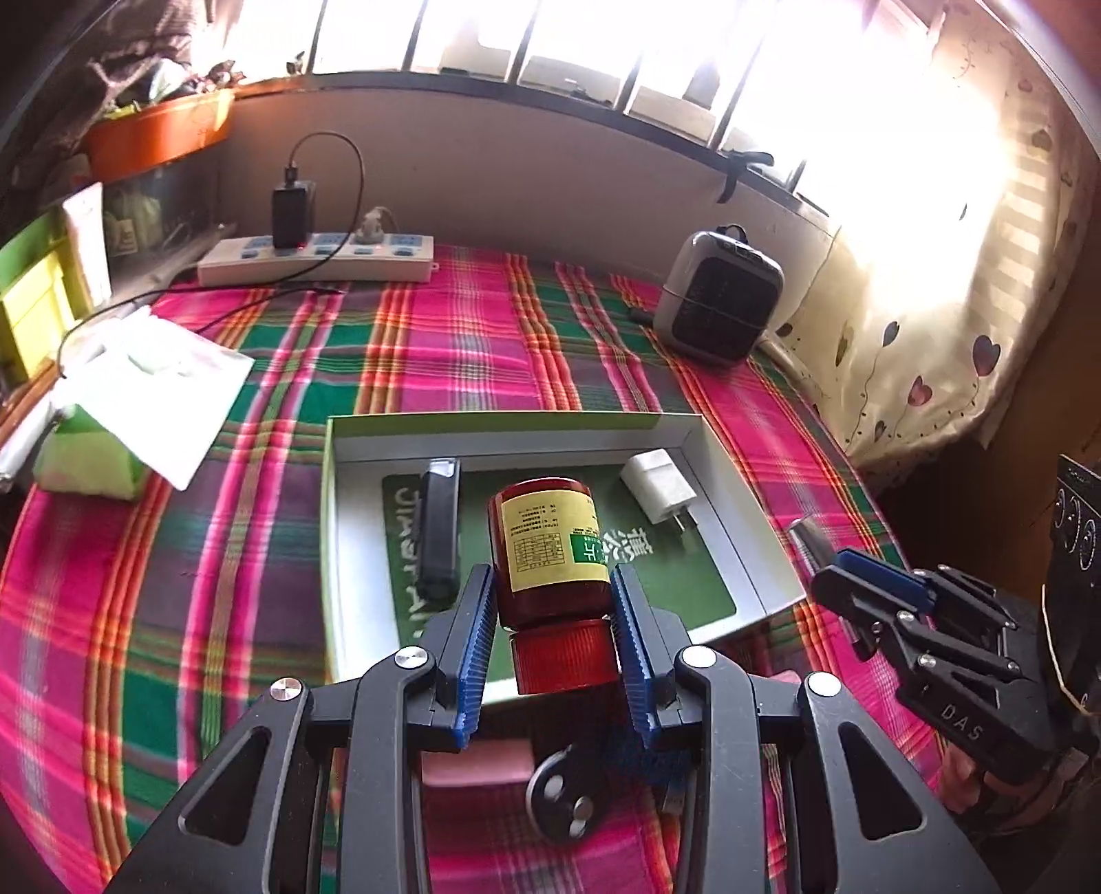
Am I right that the red-capped bottle is wider than 0.01 metres?
Yes
how far between the white charger at pixel [651, 476] and the red-capped bottle at pixel [544, 532]
[m] Tell me briefly.
Straight line: 0.161 metres.
Ranking the red-capped bottle and the white charger by distance from the camera, which comes out farther? Answer in a sentence.
My answer is the white charger.
